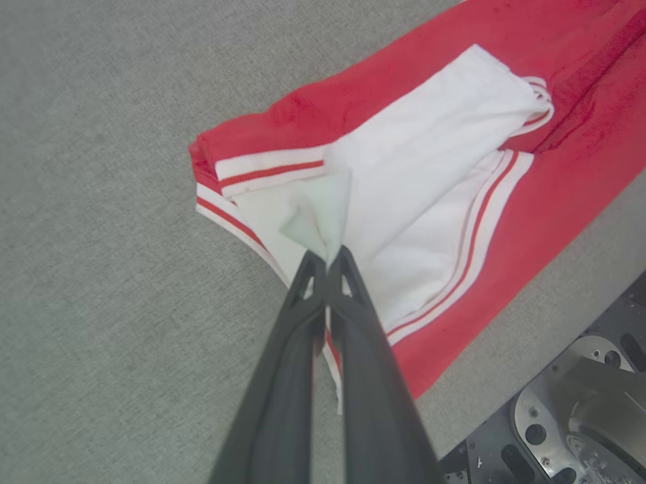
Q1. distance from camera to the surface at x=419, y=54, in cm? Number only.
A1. 20.1

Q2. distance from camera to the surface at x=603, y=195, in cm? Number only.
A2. 20.2

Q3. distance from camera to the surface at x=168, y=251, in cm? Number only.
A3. 19.3

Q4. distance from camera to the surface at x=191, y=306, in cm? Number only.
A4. 19.2

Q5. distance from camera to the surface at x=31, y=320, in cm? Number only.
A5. 19.0

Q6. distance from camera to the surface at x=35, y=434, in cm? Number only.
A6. 18.7

